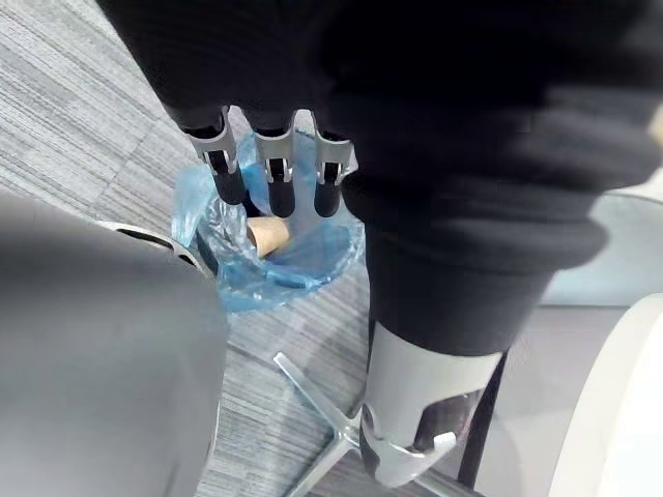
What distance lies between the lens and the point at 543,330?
955mm

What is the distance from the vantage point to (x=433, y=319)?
69 mm

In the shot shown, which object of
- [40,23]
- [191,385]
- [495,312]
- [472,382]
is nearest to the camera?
[495,312]

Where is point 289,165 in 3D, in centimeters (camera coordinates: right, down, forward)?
(-2.3, -4.3, 14.5)

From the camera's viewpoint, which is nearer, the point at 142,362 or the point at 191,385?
the point at 142,362

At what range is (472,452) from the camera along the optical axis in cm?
90.2

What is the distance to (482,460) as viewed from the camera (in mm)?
890

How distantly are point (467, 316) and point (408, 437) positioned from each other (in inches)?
2.89

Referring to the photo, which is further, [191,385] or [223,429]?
[223,429]

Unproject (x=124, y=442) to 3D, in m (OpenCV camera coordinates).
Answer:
(-0.081, 0.070, 0.118)

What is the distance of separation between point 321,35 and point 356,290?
0.730m

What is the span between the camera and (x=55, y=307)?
11.0cm

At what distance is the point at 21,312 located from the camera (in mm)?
99

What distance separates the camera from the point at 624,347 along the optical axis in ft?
0.691

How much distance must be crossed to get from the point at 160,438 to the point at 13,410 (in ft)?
0.219

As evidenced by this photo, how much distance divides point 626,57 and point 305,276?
1.346ft

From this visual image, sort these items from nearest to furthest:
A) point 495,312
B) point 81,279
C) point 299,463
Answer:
1. point 495,312
2. point 81,279
3. point 299,463

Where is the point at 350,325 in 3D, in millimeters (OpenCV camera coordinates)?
(24, 162, 746)

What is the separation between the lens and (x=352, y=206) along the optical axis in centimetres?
7.2

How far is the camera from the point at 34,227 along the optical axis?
0.121 m

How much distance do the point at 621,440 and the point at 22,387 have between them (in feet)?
0.900

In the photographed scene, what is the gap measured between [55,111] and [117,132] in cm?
8.5
